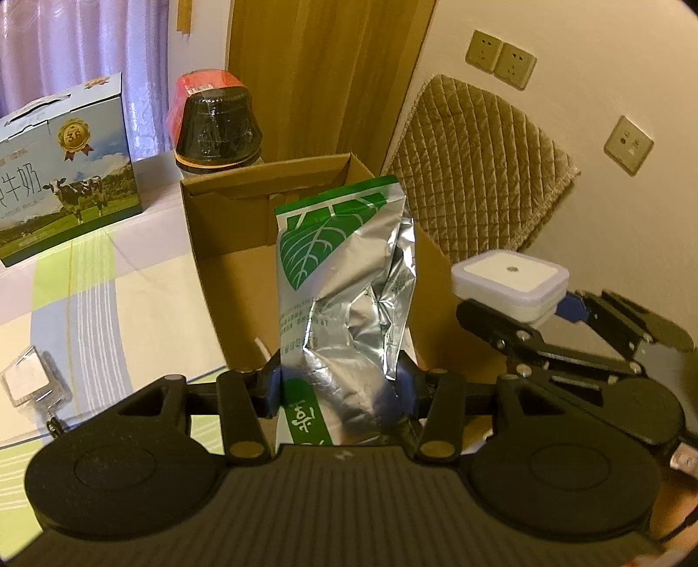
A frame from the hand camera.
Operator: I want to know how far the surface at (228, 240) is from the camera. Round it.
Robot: I'd estimate 0.39 m.
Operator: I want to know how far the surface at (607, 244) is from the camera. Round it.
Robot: I'd estimate 0.50 m.
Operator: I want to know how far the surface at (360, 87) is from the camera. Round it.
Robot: I'd estimate 0.69 m.
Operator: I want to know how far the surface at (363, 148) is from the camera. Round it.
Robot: I'd estimate 0.87 m.
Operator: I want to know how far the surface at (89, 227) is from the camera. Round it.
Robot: I'd estimate 0.38 m.
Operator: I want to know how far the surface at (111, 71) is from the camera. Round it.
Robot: I'd estimate 0.79 m.
